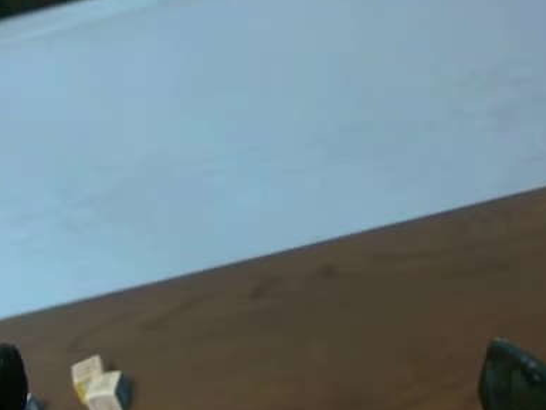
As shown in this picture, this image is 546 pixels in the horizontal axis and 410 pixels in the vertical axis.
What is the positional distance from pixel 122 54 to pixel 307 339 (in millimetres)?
383

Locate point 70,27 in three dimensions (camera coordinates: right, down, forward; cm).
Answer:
(-23.0, -20.1, 51.0)

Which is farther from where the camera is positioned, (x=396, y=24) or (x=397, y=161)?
(x=397, y=161)

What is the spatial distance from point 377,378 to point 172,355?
0.720ft

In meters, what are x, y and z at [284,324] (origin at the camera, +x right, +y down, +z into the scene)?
(0.012, 0.132, 0.511)

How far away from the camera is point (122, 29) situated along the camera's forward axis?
519 millimetres

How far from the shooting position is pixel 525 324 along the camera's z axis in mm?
448

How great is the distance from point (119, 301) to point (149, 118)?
0.827 feet

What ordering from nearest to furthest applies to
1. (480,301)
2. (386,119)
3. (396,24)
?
(480,301)
(396,24)
(386,119)

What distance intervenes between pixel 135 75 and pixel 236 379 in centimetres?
36.1

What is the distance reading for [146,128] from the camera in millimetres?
564

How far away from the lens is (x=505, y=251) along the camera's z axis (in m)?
0.56

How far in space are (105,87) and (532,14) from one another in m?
0.53

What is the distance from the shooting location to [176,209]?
1.998 ft

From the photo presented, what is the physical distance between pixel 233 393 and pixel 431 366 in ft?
0.60

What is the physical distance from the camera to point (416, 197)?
25.87 inches

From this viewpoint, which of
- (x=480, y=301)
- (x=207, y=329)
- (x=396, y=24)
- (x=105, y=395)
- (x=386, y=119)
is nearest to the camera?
(x=105, y=395)

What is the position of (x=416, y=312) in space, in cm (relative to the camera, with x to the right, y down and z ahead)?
(14.9, 11.3, 49.0)

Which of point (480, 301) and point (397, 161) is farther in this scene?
point (397, 161)

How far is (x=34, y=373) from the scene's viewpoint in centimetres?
50.4

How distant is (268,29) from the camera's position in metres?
0.54

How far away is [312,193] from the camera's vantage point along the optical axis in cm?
63.1

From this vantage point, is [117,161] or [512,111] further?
[512,111]
